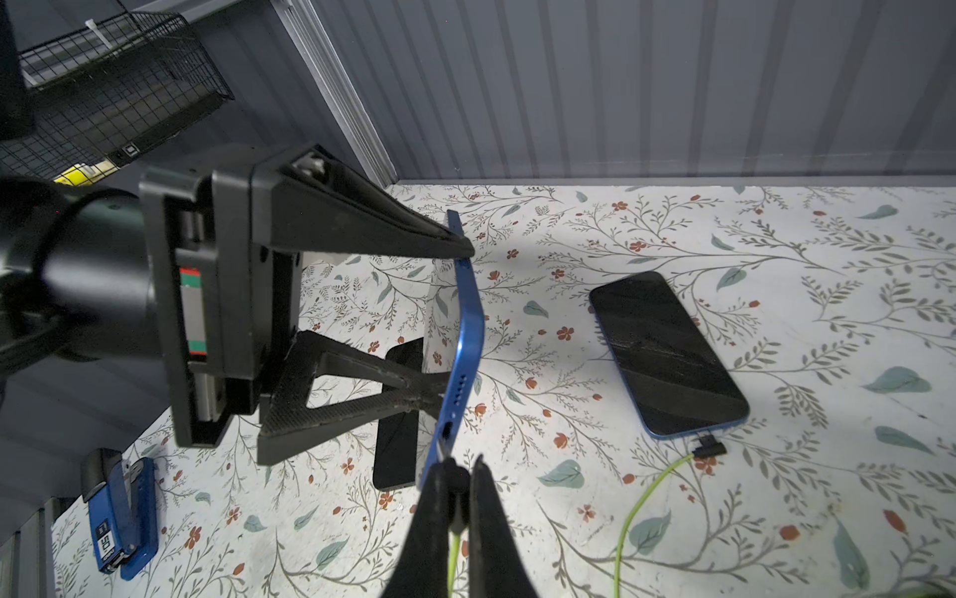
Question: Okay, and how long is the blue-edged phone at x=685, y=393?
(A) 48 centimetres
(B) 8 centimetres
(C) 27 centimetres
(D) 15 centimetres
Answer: D

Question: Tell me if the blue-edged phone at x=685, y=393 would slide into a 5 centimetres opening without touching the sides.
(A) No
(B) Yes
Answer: A

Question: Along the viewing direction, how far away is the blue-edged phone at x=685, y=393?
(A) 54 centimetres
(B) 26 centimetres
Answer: B

